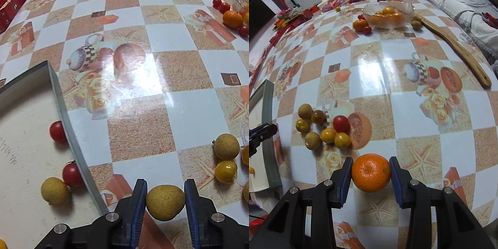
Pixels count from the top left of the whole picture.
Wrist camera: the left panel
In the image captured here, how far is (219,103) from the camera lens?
176 mm

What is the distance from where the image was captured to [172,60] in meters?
0.206

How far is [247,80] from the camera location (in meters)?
0.184

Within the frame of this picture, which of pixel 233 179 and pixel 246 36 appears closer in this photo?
pixel 233 179

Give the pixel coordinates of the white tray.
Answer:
(9, 144)

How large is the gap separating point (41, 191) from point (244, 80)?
268 mm

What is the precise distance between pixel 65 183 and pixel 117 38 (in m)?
0.198

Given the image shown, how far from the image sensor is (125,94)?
0.193m

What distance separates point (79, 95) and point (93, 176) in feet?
0.310

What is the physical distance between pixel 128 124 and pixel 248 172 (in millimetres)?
138

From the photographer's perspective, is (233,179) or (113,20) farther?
(113,20)

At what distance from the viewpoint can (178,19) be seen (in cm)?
24.0

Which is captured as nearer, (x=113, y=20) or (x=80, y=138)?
(x=80, y=138)

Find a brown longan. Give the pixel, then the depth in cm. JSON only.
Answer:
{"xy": [165, 202], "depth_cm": 9.8}

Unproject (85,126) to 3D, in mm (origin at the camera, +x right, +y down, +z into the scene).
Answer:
(-42, 2, 185)

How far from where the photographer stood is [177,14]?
247 mm

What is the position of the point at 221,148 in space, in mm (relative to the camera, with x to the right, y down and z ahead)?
(87, 21, 139)

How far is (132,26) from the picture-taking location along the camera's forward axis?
0.241 meters

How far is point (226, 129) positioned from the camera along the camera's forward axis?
164mm
